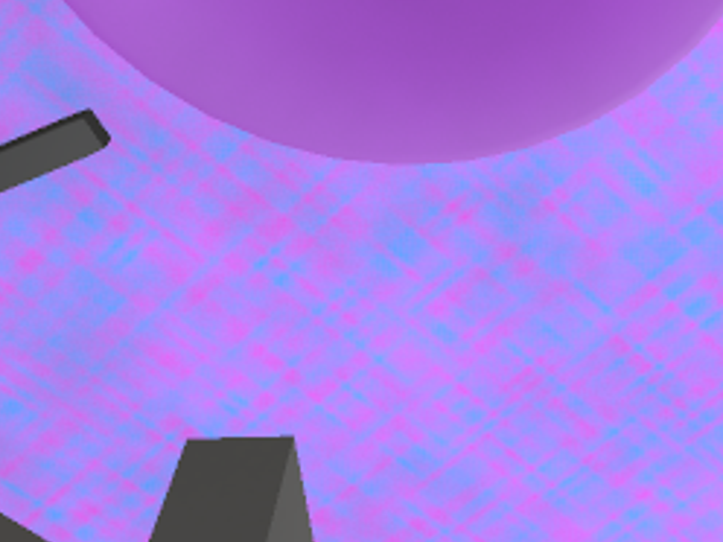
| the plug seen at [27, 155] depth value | 0.328 m |
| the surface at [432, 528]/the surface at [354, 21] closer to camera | the surface at [354, 21] |
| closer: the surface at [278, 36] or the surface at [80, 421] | the surface at [278, 36] |
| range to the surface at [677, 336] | 0.345 m |
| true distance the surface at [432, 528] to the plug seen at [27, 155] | 0.175 m |
